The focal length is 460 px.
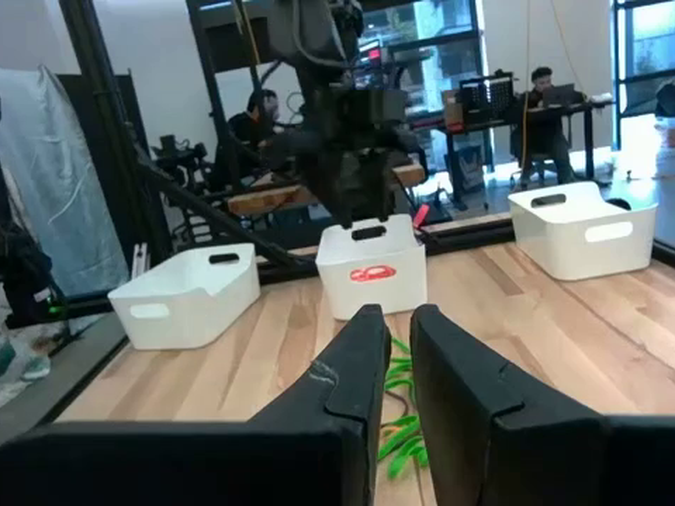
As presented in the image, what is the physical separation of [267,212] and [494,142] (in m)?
2.585

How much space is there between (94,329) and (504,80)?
3404mm

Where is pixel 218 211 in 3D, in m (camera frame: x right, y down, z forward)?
(-0.201, -0.070, 0.792)

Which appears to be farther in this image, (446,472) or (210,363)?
(210,363)

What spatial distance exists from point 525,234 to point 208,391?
1.589ft

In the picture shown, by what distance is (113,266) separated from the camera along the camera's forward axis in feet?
6.422

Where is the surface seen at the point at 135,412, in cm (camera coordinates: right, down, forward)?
(-20.7, 16.5, 48.1)

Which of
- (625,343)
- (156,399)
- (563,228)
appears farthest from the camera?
(563,228)

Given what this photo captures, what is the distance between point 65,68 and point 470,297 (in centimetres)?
337.0

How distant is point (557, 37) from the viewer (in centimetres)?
369.7

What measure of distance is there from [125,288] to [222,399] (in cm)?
25.0

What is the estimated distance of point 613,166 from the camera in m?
3.800

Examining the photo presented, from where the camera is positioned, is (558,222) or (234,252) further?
(234,252)

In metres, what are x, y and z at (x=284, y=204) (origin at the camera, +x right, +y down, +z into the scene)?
(-0.196, -0.182, 1.744)

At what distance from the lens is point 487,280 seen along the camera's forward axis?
620mm

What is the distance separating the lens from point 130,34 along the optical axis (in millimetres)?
3437

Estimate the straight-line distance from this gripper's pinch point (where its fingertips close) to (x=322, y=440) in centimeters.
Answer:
7.5

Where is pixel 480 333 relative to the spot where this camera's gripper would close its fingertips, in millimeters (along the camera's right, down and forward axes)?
(139, 69, 382)

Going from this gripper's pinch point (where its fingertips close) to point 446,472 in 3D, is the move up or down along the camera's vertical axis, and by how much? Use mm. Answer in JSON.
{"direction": "down", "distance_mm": 20}

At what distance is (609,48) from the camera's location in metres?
3.700

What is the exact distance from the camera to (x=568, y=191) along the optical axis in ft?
2.347

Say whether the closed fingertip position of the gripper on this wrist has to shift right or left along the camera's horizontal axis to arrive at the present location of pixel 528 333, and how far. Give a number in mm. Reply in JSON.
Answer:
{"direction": "right", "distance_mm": 183}

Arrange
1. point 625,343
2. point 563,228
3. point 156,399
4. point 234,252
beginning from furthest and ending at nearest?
point 234,252
point 563,228
point 156,399
point 625,343

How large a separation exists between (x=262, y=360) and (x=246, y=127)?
208.0 centimetres

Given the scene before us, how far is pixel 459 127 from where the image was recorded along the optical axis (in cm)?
343.2

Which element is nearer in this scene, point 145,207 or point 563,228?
point 563,228

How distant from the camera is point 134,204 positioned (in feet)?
2.480
